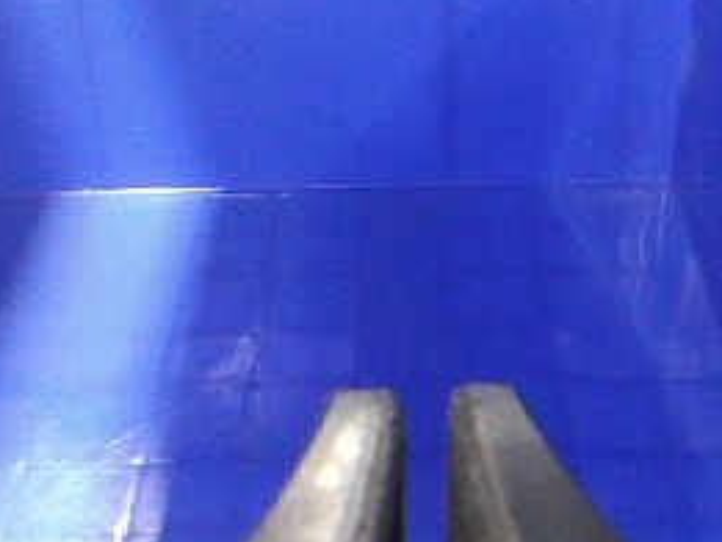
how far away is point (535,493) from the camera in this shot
97 millimetres
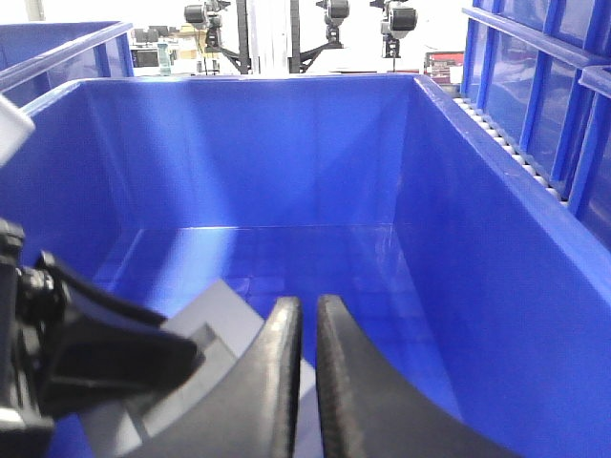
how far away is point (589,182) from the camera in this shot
496 millimetres
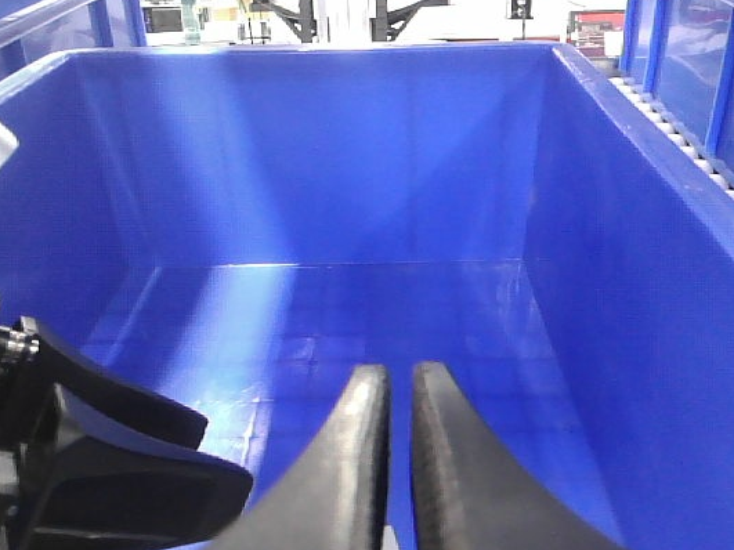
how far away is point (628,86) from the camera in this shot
908 millimetres
